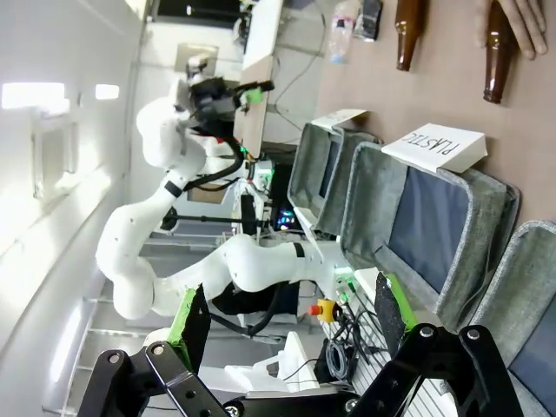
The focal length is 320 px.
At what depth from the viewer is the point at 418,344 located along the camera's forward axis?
0.092 metres

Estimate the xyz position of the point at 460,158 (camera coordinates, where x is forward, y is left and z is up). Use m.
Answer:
(0.299, -0.204, 0.064)

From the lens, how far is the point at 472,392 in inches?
2.92

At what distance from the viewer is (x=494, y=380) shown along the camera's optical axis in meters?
0.068

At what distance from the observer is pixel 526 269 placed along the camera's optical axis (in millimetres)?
224

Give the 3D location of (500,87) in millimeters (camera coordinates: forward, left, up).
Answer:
(281, -270, 154)

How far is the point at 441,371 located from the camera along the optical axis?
91 millimetres

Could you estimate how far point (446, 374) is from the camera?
0.299ft

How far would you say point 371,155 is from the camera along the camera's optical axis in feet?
1.638

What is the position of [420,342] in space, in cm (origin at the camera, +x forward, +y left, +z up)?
(9.2, -5.0, -4.2)

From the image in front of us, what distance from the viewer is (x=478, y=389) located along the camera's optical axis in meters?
0.070

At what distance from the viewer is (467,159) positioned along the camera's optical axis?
0.302m
